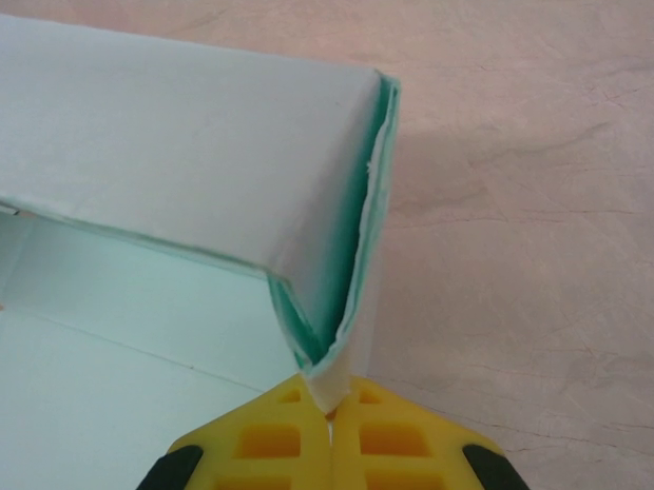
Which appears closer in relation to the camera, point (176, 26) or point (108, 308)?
point (108, 308)

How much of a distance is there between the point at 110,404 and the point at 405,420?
128 millimetres

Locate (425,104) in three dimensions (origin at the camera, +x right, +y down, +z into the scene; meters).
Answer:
(0.072, -0.103, 0.304)

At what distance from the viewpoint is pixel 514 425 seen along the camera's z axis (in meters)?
0.195

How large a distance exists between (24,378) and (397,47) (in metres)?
0.330

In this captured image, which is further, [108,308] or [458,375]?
[458,375]

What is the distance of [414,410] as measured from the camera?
0.075m

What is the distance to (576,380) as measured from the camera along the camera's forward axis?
0.658ft

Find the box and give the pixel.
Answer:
(181, 150)

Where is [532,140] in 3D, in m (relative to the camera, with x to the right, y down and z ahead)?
(0.136, -0.069, 0.274)

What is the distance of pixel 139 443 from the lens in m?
0.150

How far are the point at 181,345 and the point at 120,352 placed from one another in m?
0.024

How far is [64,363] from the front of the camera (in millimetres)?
156

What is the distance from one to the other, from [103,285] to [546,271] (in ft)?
0.723

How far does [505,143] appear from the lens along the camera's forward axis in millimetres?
276

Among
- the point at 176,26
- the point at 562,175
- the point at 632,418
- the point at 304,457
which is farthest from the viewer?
the point at 176,26

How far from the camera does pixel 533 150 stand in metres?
0.270

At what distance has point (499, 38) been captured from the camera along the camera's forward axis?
0.326 meters
